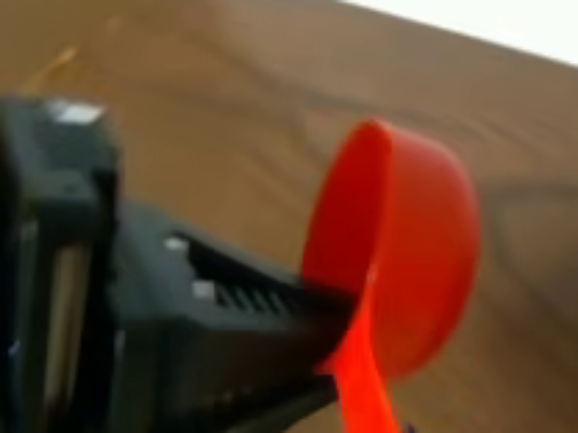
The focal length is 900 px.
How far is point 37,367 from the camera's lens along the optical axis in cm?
17.1

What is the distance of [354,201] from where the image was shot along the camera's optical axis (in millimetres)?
225

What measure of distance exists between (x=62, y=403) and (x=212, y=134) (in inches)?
18.98

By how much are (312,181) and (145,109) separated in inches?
8.71

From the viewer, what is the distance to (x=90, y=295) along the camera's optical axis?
0.176 meters

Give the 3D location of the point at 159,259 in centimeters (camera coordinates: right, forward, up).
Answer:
(-2.8, 20.5, -1.0)

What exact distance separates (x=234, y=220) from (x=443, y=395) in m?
0.213

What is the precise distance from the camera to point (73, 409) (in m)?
0.179

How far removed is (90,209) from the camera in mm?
167

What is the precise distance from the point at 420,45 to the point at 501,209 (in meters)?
0.175

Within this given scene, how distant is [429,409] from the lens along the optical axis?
39.5 cm

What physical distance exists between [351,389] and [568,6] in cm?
34.5

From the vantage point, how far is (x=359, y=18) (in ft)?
2.150

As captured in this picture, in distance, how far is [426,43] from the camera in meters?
0.590

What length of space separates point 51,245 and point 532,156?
0.350 meters

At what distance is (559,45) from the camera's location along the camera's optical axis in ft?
1.644

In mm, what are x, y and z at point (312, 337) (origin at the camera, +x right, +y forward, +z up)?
(6, 207, -28)

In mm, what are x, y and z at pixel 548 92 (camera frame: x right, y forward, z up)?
(145, 495, 68)
